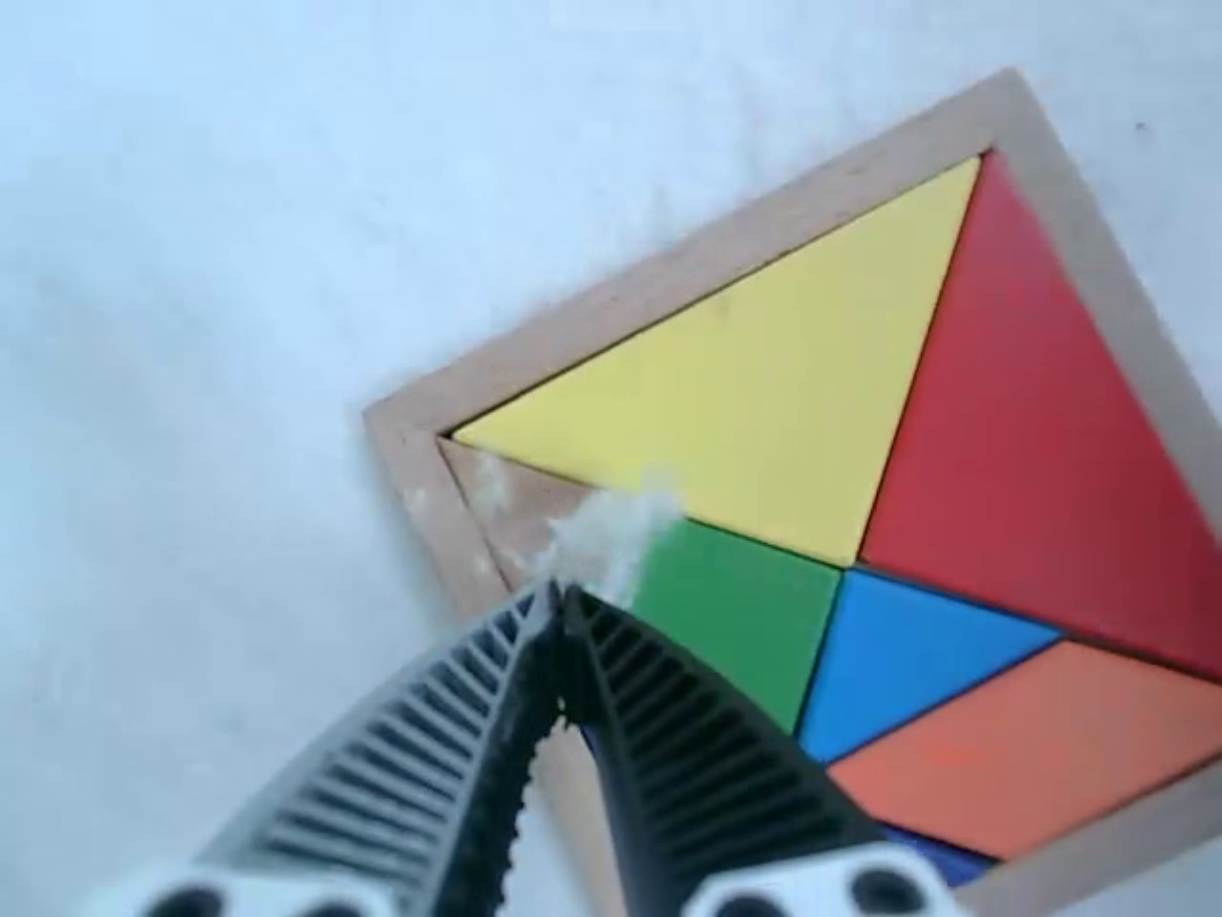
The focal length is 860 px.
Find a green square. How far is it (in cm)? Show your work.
Location: (734, 600)
Endpoints: (637, 592), (818, 652)
Span in pixels = sqrt((818 - 637)^2 + (652 - 592)^2) = 191 px
Real span: about 3.0 cm
Depth = focal length * real span / span in pixels = 860 * 3.0 / 191 = 13.5 cm
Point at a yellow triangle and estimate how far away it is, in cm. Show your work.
Location: (766, 381)
Endpoints: (712, 295), (853, 562)
Span in pixels = sqrt((853 - 712)^2 + (562 - 295)^2) = 302 px
Real span: about 4.9 cm
Depth = focal length * real span / span in pixels = 860 * 4.9 / 302 = 14.0 cm
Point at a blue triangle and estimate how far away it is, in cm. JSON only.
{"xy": [905, 648], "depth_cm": 13.5}
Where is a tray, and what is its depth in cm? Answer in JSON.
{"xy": [688, 279], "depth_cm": 14.3}
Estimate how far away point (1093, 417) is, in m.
0.135
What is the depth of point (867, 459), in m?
0.138
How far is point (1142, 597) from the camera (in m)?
0.133
